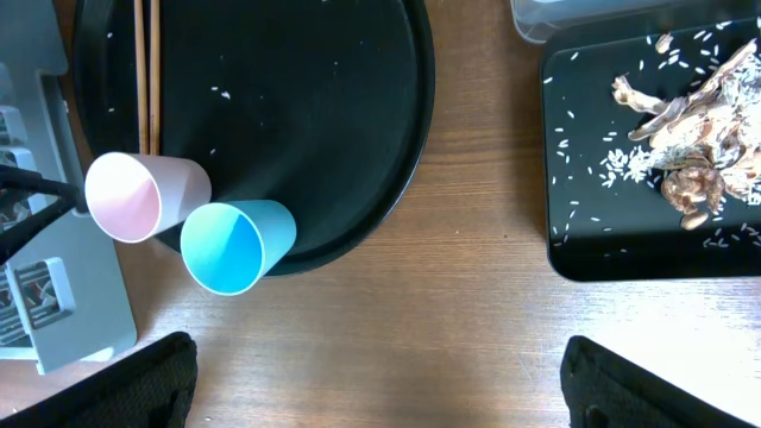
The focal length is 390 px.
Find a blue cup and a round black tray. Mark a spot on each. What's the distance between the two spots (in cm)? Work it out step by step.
Blue cup: pixel (239, 233), depth ≈ 37.1 cm
Round black tray: pixel (310, 143), depth ≈ 36.2 cm
Offset across the image ≈ 11.0 cm
Depth offset = 37.1 − 36.2 = 0.9 cm
Total distance = √(offset across the image² + depth offset²) = √(11.0² + 0.9²) = 11.0 cm
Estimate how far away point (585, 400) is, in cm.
8.4
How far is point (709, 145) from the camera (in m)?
0.281
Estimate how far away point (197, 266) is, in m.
0.324
